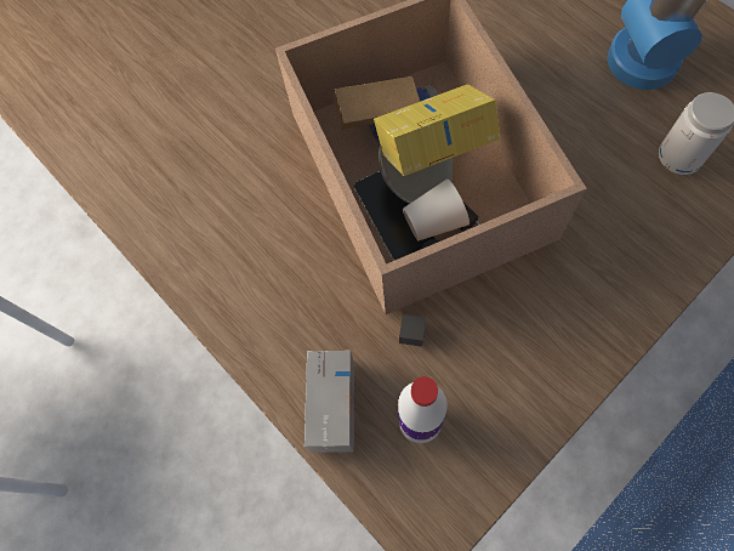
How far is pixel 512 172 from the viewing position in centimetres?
106.3

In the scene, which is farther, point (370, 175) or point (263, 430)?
point (263, 430)

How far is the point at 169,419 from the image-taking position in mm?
1693

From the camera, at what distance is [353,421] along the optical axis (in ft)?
3.055

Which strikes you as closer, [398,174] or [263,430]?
[398,174]

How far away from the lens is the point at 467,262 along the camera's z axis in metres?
0.933

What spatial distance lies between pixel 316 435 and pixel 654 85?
80.8 centimetres

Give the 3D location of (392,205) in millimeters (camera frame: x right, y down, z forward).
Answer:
(41, -113, 1046)

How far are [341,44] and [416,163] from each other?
0.245 m

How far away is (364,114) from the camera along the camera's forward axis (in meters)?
1.008

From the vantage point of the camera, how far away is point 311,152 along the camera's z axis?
1.090 m

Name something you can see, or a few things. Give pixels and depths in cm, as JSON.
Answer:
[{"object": "bottle", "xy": [421, 410], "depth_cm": 75.4}, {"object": "box", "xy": [329, 402], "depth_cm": 88.0}, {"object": "block", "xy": [411, 330], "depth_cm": 94.6}]

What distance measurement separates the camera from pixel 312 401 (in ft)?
2.895

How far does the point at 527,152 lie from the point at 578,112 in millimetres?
202

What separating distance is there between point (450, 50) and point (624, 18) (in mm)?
294

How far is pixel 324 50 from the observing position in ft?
3.291

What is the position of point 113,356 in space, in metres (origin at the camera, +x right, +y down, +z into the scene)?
(-0.671, 0.213, 1.761)
